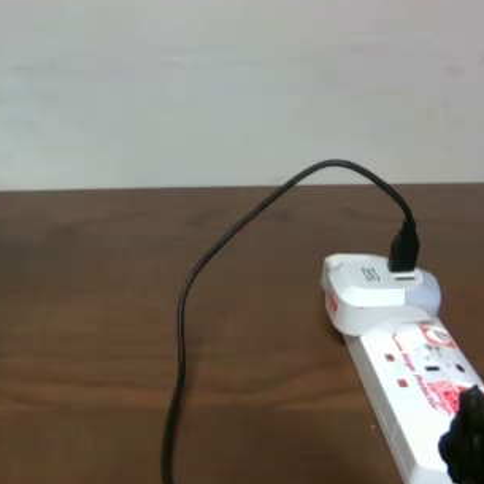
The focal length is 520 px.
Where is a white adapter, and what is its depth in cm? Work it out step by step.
Position in the image: (416, 372)
Edge pixels: (366, 389), (457, 349)
Size in pixels = sqrt((457 - 366)^2 + (389 - 349)^2) = 99 px
True size: about 6.2 cm
Distance = focal length * true size / size in pixels = 520 * 6.2 / 99 = 32.6 cm
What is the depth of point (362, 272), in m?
0.34
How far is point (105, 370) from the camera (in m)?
0.35
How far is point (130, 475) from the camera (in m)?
0.28
